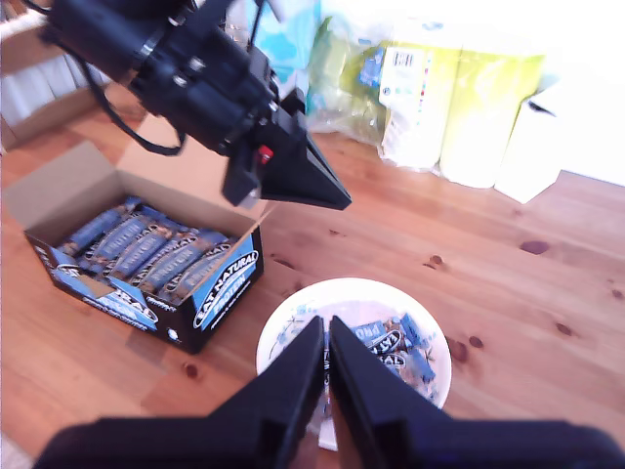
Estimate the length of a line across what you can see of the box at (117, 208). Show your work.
Physical size ~ 29.2 cm
Endpoints: (43, 167), (252, 284)
Apparent size = sqrt((252 - 43)**2 + (284 - 167)**2) = 240 px
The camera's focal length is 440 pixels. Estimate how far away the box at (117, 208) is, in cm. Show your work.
Distance = focal length * physical size / apparent size = 440 * 29.2 / 240 = 53.5 cm
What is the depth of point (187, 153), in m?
0.576
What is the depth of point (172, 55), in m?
0.227
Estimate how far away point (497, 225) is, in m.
0.647
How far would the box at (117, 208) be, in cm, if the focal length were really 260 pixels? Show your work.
Distance = focal length * physical size / apparent size = 260 * 29.2 / 240 = 31.6 cm
